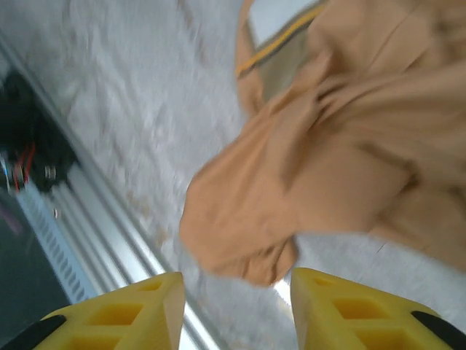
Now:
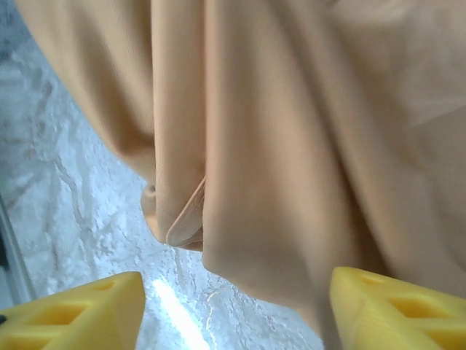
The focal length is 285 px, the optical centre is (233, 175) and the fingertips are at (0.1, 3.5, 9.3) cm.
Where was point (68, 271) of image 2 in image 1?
[131, 161]
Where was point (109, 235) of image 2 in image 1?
[161, 125]
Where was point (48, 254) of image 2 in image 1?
[111, 149]
